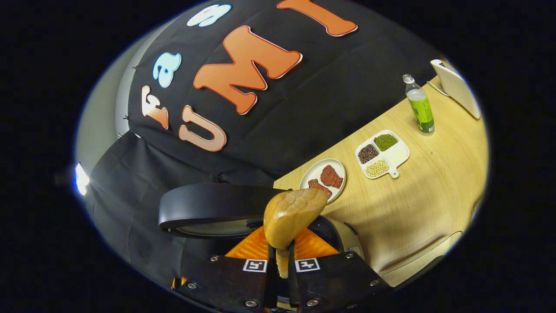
1. How much more distant than the spoon bowl at [292, 215] is point [314, 86]?
Approximately 13.7 inches
2. Depth of point [272, 136] from the viewer?
Approximately 24.5 inches
3. camera to point [368, 129] distance pls
Approximately 18.5 inches
4. How far from the camera would you say point [259, 74] is?
Approximately 16.0 inches
5. Could you check if point [278, 122] is closer to the camera than 50 inches?
Yes
6. Distance of point [368, 129] relative to point [278, 122]?
Approximately 14.9 inches
7. How far are the spoon bowl at [292, 215] and point [259, 74] from each other?
Approximately 20.0 inches
8. Would you say point [270, 104] or point [364, 210] is farther from the camera?
Point [270, 104]
